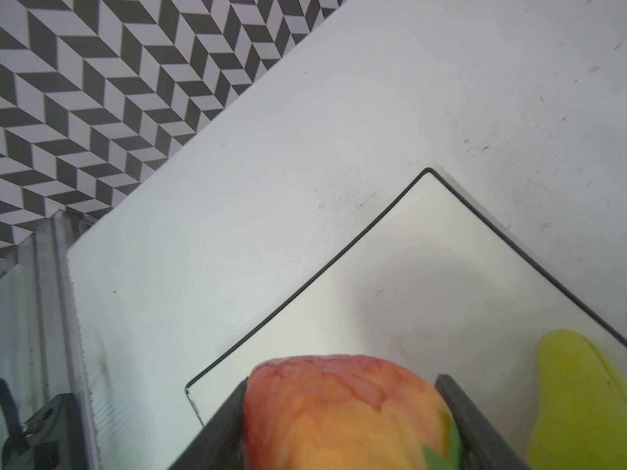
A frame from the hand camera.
I want to know how far the spot at <339, 166> is from the camera. In millimetres, please. No need to be exact. Tell me briefly. -> Estimated at 229 millimeters.
Where in the image do you see an orange-red fruit, and how far from the camera (in millimetres)? If something is missing from the image, reply "none". -> <341, 406>, 64 millimeters
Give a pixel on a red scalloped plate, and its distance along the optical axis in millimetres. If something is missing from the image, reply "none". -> none
The spot at <517, 213> further away than the spot at <562, 364>? -> yep
